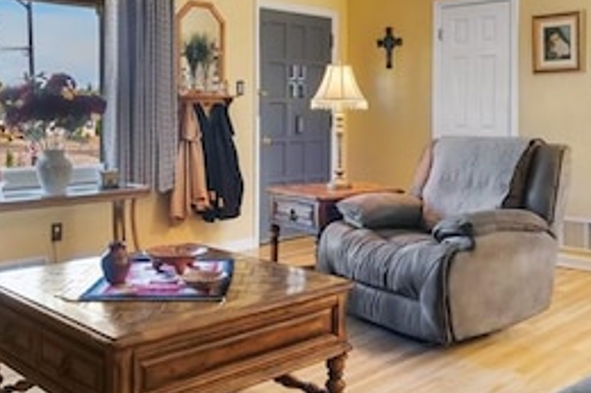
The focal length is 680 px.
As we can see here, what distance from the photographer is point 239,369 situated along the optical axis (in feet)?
7.23

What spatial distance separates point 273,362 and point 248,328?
0.16m

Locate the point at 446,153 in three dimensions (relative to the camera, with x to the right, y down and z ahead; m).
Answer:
(0.89, -0.26, 4.04)

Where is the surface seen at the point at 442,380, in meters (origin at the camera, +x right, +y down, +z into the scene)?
(0.61, 0.77, 2.96)

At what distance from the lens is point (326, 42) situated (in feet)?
20.4

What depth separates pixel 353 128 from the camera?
6462 mm

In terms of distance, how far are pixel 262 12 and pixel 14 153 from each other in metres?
2.37

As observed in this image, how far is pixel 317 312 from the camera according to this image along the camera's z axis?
2448 millimetres

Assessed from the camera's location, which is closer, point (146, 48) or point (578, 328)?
point (578, 328)

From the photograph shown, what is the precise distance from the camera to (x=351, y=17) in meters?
6.33

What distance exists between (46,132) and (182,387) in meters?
2.58

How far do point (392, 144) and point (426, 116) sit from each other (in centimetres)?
45

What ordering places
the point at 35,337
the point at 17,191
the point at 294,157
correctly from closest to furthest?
the point at 35,337
the point at 17,191
the point at 294,157

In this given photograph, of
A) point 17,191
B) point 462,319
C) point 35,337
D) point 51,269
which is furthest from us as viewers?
point 17,191

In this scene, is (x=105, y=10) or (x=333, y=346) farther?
(x=105, y=10)

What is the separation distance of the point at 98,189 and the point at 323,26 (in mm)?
2882

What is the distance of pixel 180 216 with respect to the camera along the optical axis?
5065mm

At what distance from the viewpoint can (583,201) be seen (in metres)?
4.99

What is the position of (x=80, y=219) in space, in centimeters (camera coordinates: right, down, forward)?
(-144, 14, 454)

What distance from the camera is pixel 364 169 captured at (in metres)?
6.42

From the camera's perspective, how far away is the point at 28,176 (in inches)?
172

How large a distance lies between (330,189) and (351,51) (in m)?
2.50

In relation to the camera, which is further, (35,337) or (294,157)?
(294,157)
